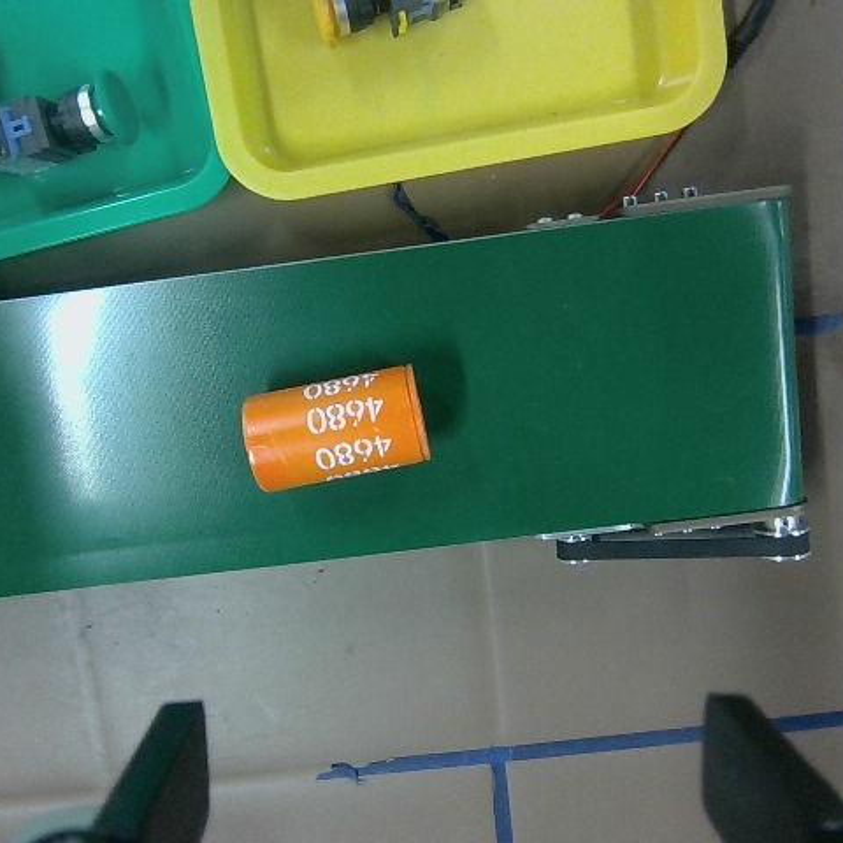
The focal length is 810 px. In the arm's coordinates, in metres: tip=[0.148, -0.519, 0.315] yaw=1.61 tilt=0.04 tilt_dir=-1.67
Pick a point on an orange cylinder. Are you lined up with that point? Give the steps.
Orange cylinder: pixel (353, 425)
Going straight down, the gripper lands at: (435, 495)
Gap right in the picture ≈ -0.037 m
Gap up in the picture ≈ 0.038 m
Picture right, in the arm's axes = (cos(yaw), sin(yaw)) = (cos(1.61), sin(1.61)) = (-0.039, 0.999)
Picture up, in the arm's axes = (-sin(yaw), cos(yaw)) = (-0.999, -0.039)
Move = gap right × picture right + gap up × picture up = -0.037 × (-0.039, 0.999) + 0.038 × (-0.999, -0.039) = (-0.037, -0.038) m
New position = tip + move = (0.148, -0.519) + (-0.037, -0.038) = (0.111, -0.557) m
Distance to move = √((-0.037)² + (-0.038)²) = 0.053 m
Lined up (within 0.02 m)? 0.053 ≥ 0.02, so no
